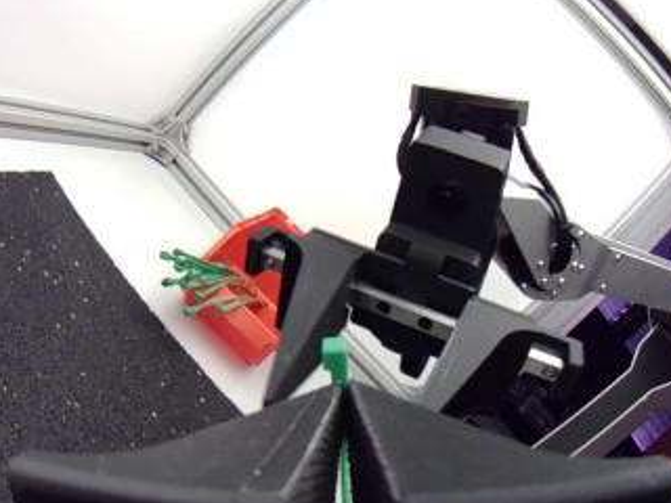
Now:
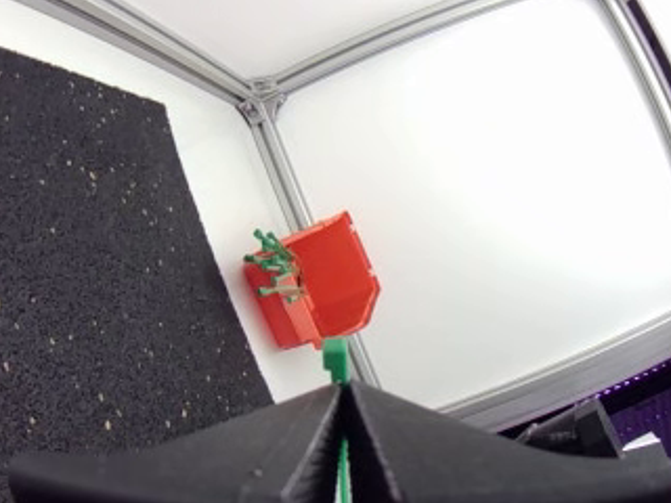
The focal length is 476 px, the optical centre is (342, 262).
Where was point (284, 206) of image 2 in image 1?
[221, 227]
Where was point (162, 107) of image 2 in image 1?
[49, 175]
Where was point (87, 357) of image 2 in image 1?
[1, 422]
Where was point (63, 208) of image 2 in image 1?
out of view
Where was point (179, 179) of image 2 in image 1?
[82, 233]
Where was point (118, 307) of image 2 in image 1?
[29, 368]
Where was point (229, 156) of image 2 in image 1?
[144, 199]
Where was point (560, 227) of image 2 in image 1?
hidden
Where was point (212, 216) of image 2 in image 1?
[134, 260]
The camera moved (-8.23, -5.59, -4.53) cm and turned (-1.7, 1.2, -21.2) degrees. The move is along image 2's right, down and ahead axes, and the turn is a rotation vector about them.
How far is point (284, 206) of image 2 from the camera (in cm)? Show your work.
Same point in image 1: (221, 227)
Lens distortion: small
With the camera's turn undone = (221, 227) rotated by (1.7, -1.2, 21.2) degrees = (234, 169)
Disparity in x = 234 - 284 = -50 px
Pixels from centre = 234 - 342 = -108 px
Depth = (focal length · move right - pixels from centre · move ahead) / disparity = (476 · (-8.23) - (-108) · (-4.53)) / (-50) = (-3917.48 - 489.24) / (-50) = -4406.72 / (-50) = 88.1 cm
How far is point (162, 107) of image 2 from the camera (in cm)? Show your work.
Same point in image 1: (49, 175)
Lens distortion: too large to triangulate
Depth ≈ 52.7 cm
